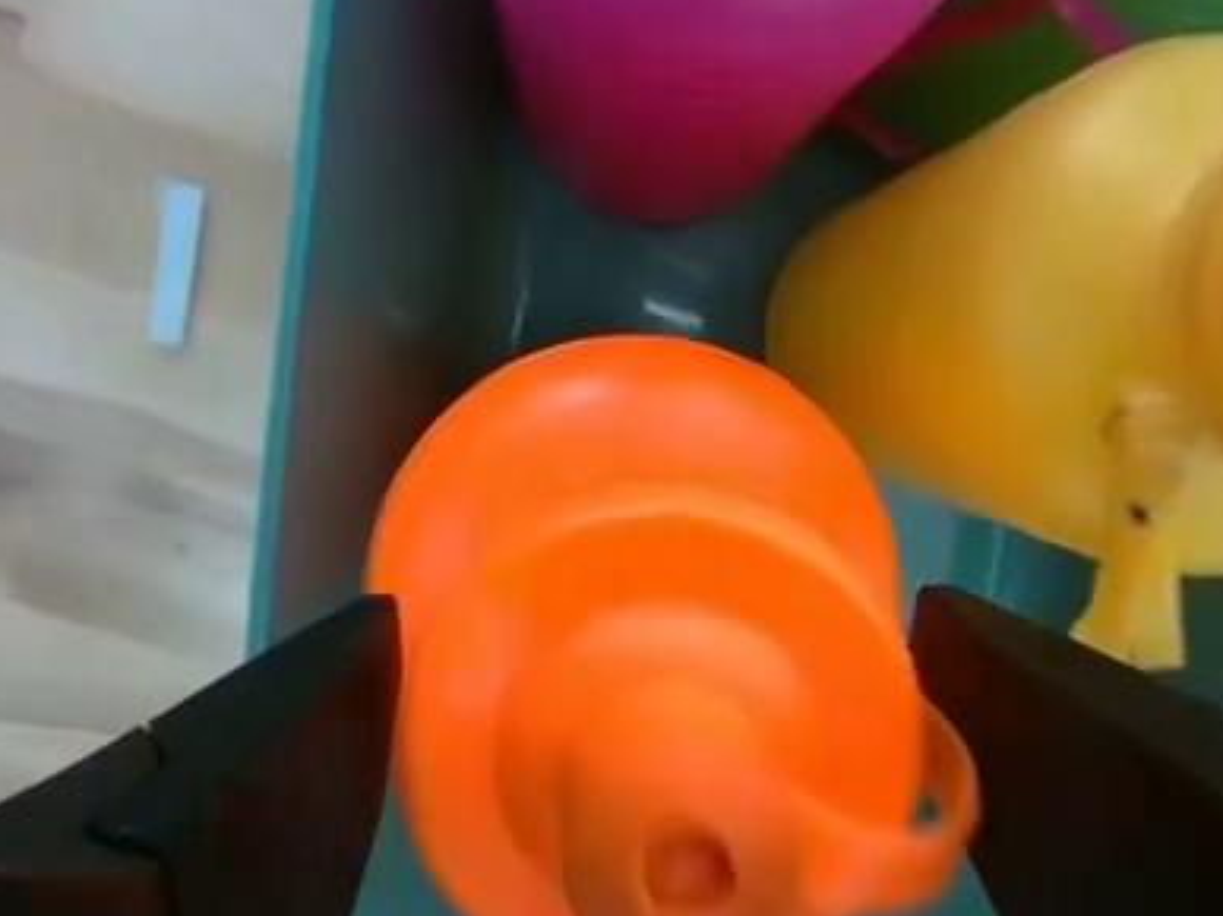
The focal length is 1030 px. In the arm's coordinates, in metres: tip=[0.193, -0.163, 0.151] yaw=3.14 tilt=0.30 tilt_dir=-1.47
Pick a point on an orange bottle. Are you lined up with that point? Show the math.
Orange bottle: pixel (633, 623)
Going straight down, the gripper lands at: (683, 649)
Gap right in the picture ≈ -0.006 m
Gap up in the picture ≈ 0.007 m
Picture right, in the arm's axes = (cos(yaw), sin(yaw)) = (cos(3.14), sin(3.14)) = (-1.000, 0.002)
Picture up, in the arm's axes = (-sin(yaw), cos(yaw)) = (-0.002, -1.000)
Move = gap right × picture right + gap up × picture up = -0.006 × (-1.000, 0.002) + 0.007 × (-0.002, -1.000) = (0.006, -0.007) m
Goal = tip + move = (0.193, -0.163) + (0.006, -0.007) = (0.199, -0.170) m
Length of the move = √(0.006² + (-0.007)²) = 0.009 m
Lined up (within 0.02 m)? 0.009 < 0.02, so yes
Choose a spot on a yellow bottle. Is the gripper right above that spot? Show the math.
Yellow bottle: pixel (1158, 260)
Going straight down, the gripper lands at: (683, 649)
Gap right in the picture ≈ 0.054 m
Gap up in the picture ≈ 0.042 m
Picture right, in the arm's axes = (cos(yaw), sin(yaw)) = (cos(3.14), sin(3.14)) = (-1.000, 0.002)
Picture up, in the arm's axes = (-sin(yaw), cos(yaw)) = (-0.002, -1.000)
Move = gap right × picture right + gap up × picture up = 0.054 × (-1.000, 0.002) + 0.042 × (-0.002, -1.000) = (-0.054, -0.042) m
Goal = tip + move = (0.193, -0.163) + (-0.054, -0.042) = (0.139, -0.205) m
Length of the move = √((-0.054)² + (-0.042)²) = 0.068 m
Lined up (within 0.02 m)? 0.068 ≥ 0.02, so no
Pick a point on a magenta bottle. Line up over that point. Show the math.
Magenta bottle: pixel (718, 26)
Going straight down, the gripper lands at: (683, 649)
Gap right in the picture ≈ 0.005 m
Gap up in the picture ≈ 0.074 m
Picture right, in the arm's axes = (cos(yaw), sin(yaw)) = (cos(3.14), sin(3.14)) = (-1.000, 0.002)
Picture up, in the arm's axes = (-sin(yaw), cos(yaw)) = (-0.002, -1.000)
Move = gap right × picture right + gap up × picture up = 0.005 × (-1.000, 0.002) + 0.074 × (-0.002, -1.000) = (-0.005, -0.074) m
Goal = tip + move = (0.193, -0.163) + (-0.005, -0.074) = (0.188, -0.237) m
Length of the move = √((-0.005)² + (-0.074)²) = 0.074 m
Lined up before moving (within 0.02 m)? 0.074 ≥ 0.02, so no
